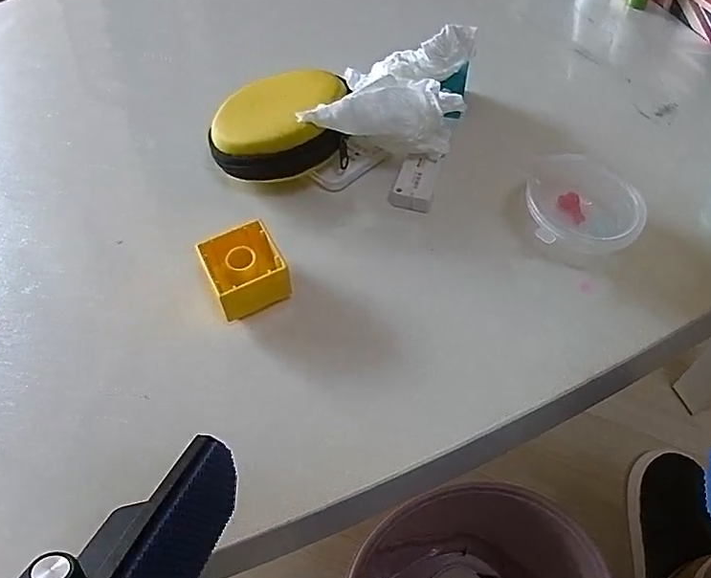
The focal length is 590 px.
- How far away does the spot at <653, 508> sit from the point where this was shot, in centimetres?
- 58.8 centimetres
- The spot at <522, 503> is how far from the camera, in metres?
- 0.445 metres
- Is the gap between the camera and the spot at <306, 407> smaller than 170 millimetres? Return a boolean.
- false
